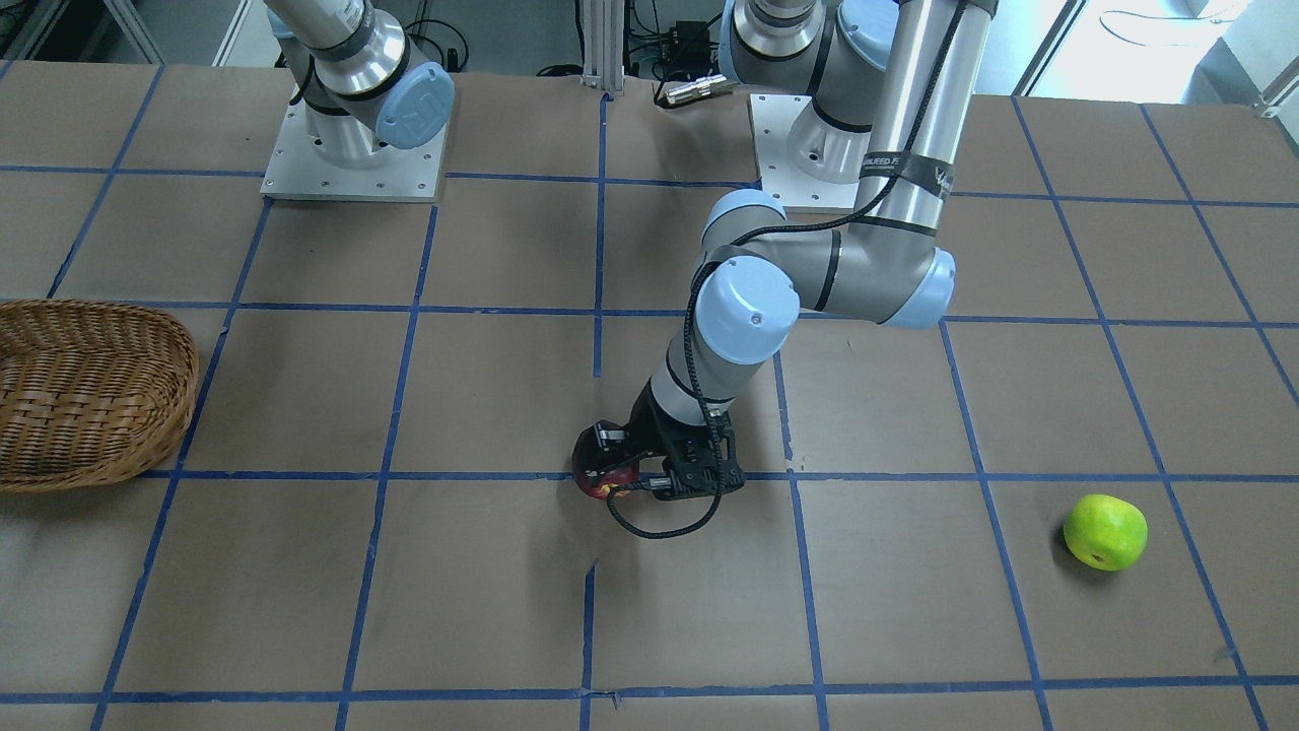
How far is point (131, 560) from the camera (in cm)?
77.7
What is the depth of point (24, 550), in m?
0.772
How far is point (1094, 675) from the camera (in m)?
0.769
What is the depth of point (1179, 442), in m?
0.911
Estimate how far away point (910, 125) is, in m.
0.588
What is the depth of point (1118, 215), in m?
1.105
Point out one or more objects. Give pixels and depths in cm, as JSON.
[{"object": "green apple", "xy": [1106, 532], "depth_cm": 77.4}, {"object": "aluminium frame post", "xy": [604, 20], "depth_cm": 109.0}]
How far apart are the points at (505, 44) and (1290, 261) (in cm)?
209.0
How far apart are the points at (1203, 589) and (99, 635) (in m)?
1.221
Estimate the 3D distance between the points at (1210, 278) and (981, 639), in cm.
69.0
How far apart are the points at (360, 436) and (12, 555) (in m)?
0.373
